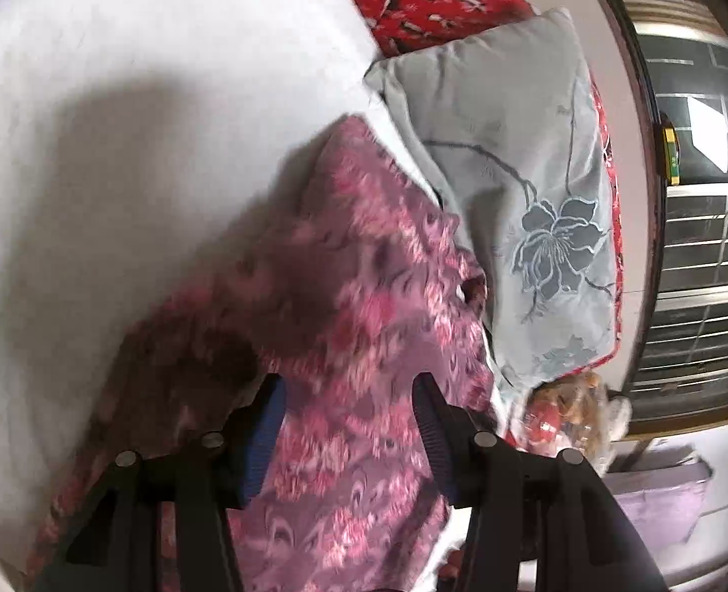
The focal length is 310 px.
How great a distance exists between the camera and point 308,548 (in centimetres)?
14.5

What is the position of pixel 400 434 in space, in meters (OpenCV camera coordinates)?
(0.027, 0.099, 0.206)

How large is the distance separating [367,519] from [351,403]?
11.6 cm

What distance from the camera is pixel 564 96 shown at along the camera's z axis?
0.237 metres

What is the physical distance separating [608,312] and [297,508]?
0.568 metres

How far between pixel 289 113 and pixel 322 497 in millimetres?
229

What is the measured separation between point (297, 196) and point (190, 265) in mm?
75

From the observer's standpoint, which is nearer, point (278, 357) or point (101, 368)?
point (101, 368)

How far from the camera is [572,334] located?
0.448 meters

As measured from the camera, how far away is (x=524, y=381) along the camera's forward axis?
546 mm

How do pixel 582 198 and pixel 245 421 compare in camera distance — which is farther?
pixel 582 198

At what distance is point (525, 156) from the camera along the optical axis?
0.286 metres

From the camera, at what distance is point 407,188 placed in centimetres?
23.8

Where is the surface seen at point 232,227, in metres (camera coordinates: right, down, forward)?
(-0.059, -0.031, 0.128)

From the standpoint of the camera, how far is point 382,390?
183mm

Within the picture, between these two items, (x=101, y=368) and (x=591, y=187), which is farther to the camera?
(x=591, y=187)

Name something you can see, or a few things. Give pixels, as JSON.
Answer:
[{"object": "purple floral garment", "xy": [365, 334]}, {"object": "white bed", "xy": [88, 146]}]

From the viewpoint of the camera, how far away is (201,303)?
0.349 ft
